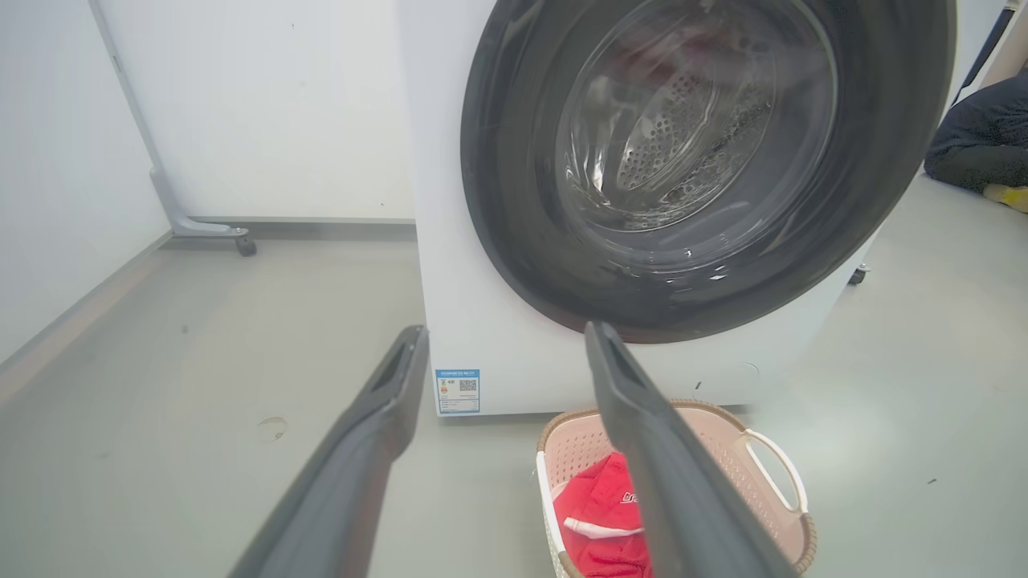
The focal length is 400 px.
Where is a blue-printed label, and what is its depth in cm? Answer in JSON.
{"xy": [458, 384], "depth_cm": 61.8}
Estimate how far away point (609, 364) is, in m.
0.086
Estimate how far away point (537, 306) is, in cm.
49.0
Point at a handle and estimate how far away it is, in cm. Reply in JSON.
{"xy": [751, 434], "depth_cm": 51.4}
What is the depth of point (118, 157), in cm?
87.1
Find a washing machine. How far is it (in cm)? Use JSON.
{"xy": [669, 145], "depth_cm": 43.8}
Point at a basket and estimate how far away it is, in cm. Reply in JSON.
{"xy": [576, 446], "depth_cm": 57.0}
